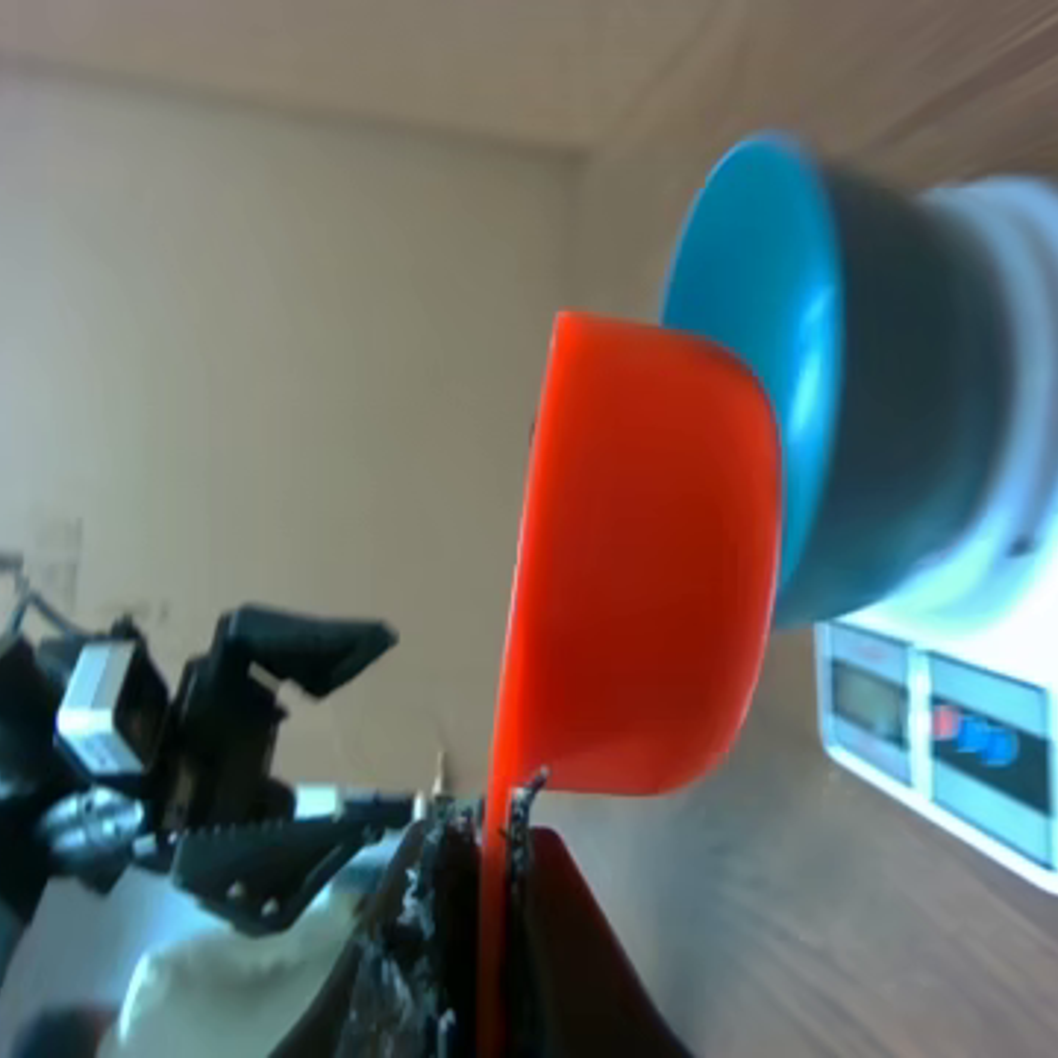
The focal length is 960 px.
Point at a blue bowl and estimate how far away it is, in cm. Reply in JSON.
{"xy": [827, 280], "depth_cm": 25.1}
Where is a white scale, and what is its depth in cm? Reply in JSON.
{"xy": [971, 674], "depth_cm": 31.1}
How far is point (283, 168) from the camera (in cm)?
101.6
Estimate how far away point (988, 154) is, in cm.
35.4
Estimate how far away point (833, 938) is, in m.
0.426
